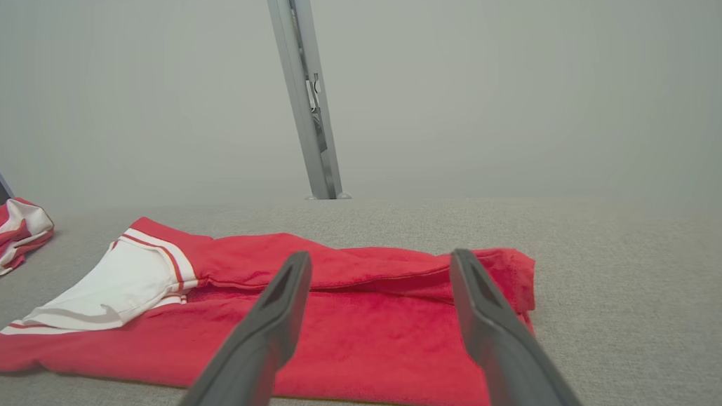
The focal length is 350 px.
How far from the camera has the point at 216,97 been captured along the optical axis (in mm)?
752

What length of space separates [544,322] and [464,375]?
7.9 cm

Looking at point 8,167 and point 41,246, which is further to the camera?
point 8,167

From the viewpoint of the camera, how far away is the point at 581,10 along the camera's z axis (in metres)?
0.542

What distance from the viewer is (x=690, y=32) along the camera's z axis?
511 millimetres

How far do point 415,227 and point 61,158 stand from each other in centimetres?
100.2

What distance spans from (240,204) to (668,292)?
1.603ft

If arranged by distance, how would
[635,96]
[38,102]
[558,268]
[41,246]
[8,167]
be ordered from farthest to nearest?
1. [8,167]
2. [38,102]
3. [635,96]
4. [41,246]
5. [558,268]

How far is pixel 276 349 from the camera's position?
7.6cm

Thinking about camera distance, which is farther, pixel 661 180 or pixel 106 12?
pixel 106 12

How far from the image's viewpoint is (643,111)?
57.1 cm

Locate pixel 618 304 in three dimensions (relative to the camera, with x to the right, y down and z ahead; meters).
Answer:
(0.186, 0.073, 0.233)

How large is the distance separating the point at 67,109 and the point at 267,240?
0.845 meters

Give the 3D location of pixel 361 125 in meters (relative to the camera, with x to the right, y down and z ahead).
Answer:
(0.002, -0.157, 0.719)

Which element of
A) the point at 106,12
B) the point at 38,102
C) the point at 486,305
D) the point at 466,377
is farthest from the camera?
the point at 38,102

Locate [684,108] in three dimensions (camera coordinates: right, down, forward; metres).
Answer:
(0.542, -0.160, 0.552)

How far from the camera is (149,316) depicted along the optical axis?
0.866ft

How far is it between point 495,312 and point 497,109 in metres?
0.632

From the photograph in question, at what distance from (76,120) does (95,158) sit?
9.6cm

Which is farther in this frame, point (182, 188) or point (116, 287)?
point (182, 188)

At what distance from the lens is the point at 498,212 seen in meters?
0.390

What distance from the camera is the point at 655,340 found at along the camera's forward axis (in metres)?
0.202

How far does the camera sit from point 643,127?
0.582 meters
